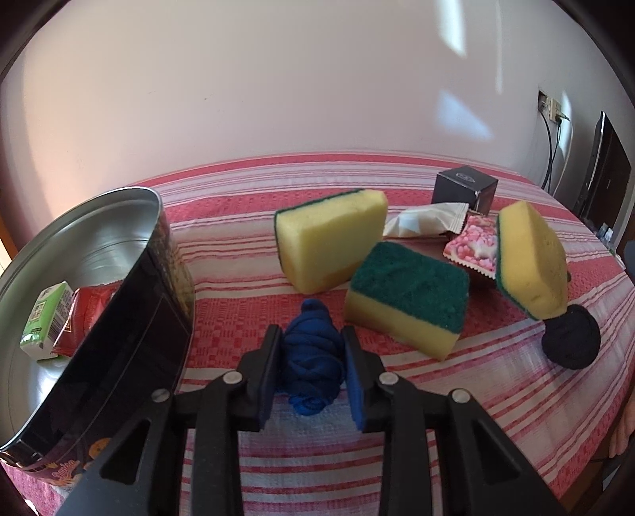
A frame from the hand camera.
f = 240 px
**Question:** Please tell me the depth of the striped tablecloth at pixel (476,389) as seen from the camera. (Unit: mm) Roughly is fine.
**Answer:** 94 millimeters

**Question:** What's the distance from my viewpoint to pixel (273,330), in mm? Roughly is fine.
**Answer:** 105 millimeters

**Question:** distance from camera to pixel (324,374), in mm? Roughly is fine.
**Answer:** 92 millimeters

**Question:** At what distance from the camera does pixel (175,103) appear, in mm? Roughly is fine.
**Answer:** 328 millimeters

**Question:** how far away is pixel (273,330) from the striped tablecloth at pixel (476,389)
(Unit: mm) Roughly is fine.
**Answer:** 110 millimeters

